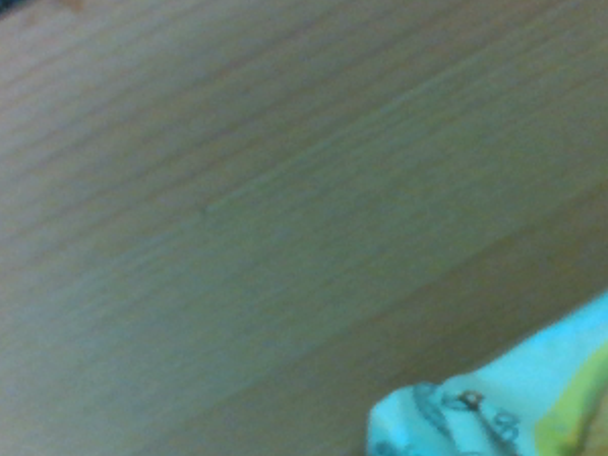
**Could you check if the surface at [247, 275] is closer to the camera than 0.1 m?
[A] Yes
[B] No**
B

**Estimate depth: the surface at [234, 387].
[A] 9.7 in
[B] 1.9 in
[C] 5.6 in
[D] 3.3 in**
A

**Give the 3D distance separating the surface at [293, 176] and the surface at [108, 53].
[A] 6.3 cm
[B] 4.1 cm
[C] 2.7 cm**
B

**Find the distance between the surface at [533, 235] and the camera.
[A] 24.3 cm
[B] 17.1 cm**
A

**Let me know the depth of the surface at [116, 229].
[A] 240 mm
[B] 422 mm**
A

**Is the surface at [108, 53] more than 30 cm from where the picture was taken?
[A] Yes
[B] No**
B

